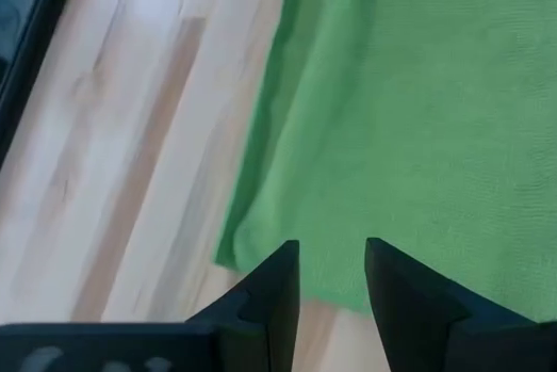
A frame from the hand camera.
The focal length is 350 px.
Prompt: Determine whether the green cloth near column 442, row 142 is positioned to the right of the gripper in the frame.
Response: Yes.

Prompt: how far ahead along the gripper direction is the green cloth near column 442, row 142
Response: 3.8 in in the pointing direction.

